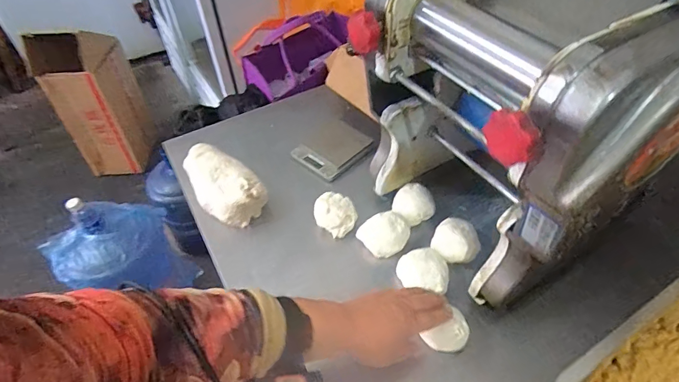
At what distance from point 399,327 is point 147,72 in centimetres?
267.4

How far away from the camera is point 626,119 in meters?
0.304

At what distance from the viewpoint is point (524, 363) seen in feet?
1.736

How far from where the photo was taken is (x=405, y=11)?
439 millimetres

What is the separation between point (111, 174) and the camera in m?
1.934

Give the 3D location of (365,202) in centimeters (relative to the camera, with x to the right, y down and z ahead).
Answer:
(4.4, 1.9, 68.1)

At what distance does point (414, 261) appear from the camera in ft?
1.861

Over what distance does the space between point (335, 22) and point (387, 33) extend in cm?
62.2

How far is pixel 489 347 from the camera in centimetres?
55.3

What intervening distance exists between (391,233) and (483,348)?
20.0cm

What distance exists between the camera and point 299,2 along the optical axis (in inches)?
55.79

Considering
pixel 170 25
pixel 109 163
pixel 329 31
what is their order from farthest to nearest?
pixel 170 25, pixel 109 163, pixel 329 31

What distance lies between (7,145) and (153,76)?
3.108ft

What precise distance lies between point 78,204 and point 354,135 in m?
0.776

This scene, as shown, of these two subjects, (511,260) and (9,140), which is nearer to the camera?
(511,260)

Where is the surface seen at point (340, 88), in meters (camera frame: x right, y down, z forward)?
(0.002, -0.222, 0.877)

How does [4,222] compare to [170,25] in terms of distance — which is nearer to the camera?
[4,222]

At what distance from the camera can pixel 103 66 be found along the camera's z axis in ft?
5.227

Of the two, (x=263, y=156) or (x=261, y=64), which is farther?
(x=261, y=64)

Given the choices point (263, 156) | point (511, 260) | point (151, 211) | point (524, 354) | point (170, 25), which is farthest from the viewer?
point (170, 25)

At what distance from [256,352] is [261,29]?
3.593ft

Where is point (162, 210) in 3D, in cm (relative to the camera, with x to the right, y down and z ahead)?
(-57.1, 6.2, 130.5)

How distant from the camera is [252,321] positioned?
0.354 meters
